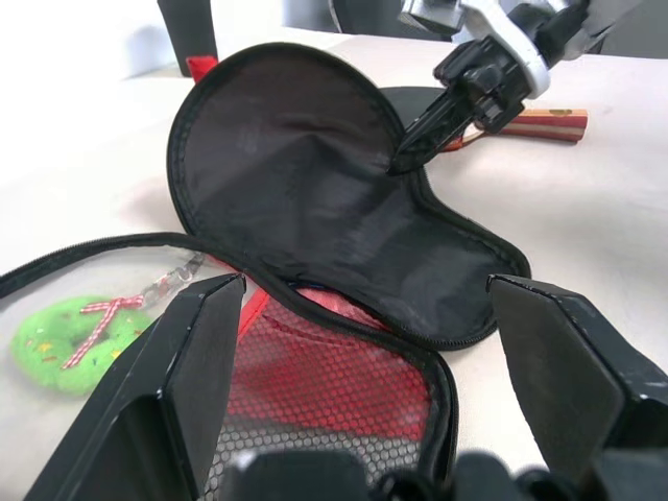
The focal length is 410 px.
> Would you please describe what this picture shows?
An unzipped black case with a red mesh pocket lies open on a pale table, with a fuzzy green tag on the left and a robot gripper touching the case's flap at the upper right.
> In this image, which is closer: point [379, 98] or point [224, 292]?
Point [224, 292]
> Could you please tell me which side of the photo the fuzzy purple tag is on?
The fuzzy tag is actually green rather than purple, and it is on the left side.
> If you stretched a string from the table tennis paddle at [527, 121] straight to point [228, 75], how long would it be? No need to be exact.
Roughly 0.29 m
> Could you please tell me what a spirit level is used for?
A spirit level is used to check whether a surface is perfectly horizontal or vertical.
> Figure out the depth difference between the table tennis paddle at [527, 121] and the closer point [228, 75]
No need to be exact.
Roughly 0.14 m
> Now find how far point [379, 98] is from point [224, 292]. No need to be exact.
Roughly 0.25 m
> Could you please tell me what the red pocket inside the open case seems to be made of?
It seems to be made of a mesh fabric.
